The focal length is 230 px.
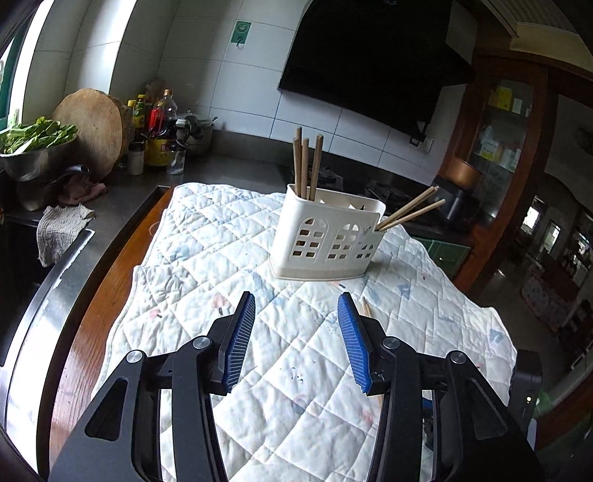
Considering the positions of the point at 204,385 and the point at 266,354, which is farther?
the point at 266,354

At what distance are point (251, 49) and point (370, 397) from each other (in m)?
1.28

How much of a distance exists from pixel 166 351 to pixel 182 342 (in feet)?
0.08

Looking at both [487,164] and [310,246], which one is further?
[487,164]

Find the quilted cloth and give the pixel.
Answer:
(203, 255)

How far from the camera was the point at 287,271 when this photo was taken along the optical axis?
1.241 feet

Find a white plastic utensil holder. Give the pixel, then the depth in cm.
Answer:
[326,236], 35.6 cm

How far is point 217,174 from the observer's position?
2.617ft

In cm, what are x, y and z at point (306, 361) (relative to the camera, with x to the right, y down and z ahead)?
(1.2, 14.7, 25.9)

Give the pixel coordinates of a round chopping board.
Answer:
(91, 127)

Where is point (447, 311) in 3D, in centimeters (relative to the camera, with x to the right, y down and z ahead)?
(32.9, 15.4, 41.5)

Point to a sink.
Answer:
(14, 267)

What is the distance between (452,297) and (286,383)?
1.491 ft

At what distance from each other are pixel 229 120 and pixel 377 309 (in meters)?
1.06

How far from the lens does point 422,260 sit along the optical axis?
60.0cm

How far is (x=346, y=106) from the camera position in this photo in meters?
1.01

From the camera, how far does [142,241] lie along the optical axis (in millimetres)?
367

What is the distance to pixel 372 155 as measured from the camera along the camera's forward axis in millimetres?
1250

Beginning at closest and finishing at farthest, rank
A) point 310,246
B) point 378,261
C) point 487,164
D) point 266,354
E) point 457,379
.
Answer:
point 457,379 → point 266,354 → point 310,246 → point 378,261 → point 487,164

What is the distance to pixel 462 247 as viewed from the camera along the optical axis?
3.446 feet

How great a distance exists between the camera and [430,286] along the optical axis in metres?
0.49
